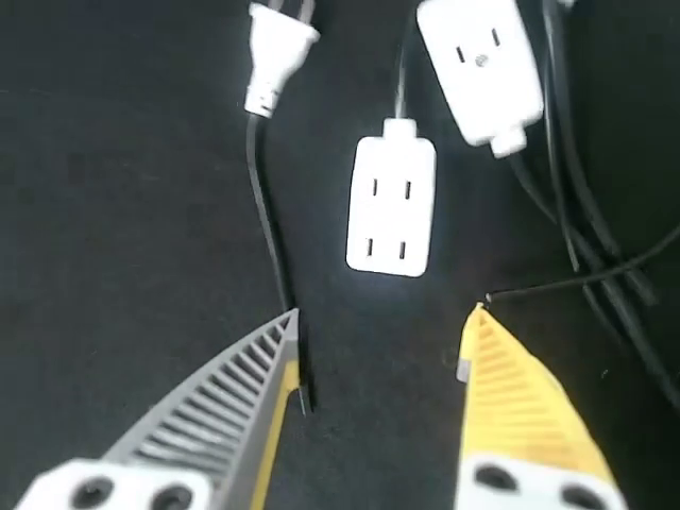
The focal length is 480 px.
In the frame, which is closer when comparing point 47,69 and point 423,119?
point 423,119

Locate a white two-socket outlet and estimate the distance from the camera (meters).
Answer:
[391,207], 0.177 meters

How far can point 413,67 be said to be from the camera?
0.620 ft

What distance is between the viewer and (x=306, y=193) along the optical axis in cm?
20.2

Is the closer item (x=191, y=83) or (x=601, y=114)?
(x=601, y=114)

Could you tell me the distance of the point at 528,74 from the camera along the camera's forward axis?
16.3 cm

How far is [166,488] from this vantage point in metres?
0.07

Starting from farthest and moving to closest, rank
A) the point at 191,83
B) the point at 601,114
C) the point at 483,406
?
the point at 191,83
the point at 601,114
the point at 483,406

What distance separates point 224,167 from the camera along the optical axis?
0.21m

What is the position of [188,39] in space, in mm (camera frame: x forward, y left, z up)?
(208, 60, 89)

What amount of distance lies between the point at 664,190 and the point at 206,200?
178 millimetres

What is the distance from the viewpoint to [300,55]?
19.3cm

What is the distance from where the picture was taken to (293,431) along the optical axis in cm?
21.0

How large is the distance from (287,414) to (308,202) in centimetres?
9.2

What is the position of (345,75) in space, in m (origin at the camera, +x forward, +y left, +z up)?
(0.195, -0.007, 0.069)

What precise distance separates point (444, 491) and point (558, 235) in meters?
0.11

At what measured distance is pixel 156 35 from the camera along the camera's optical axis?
21.1 centimetres

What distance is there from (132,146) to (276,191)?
71mm
